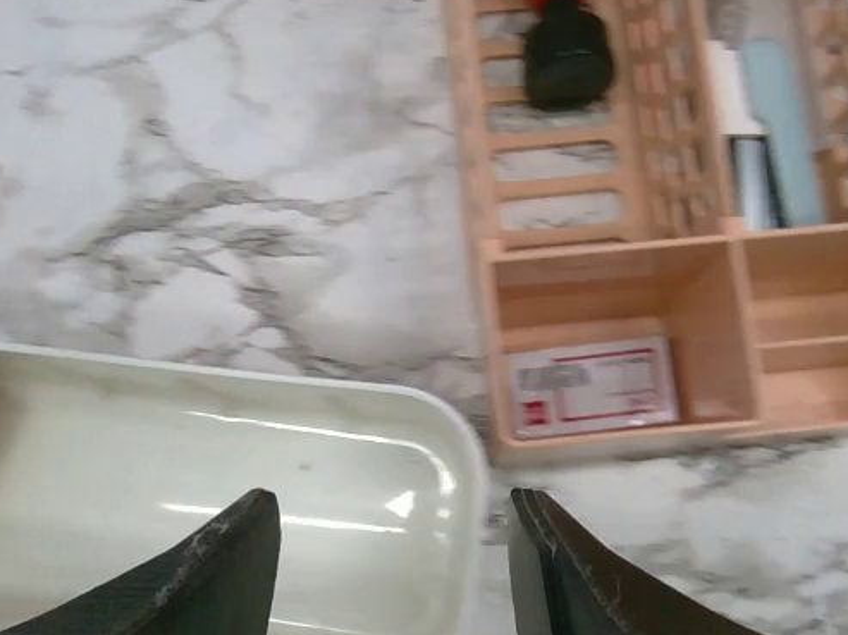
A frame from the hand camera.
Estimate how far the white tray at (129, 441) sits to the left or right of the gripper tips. 12.6 cm left
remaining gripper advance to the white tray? 12.0 cm
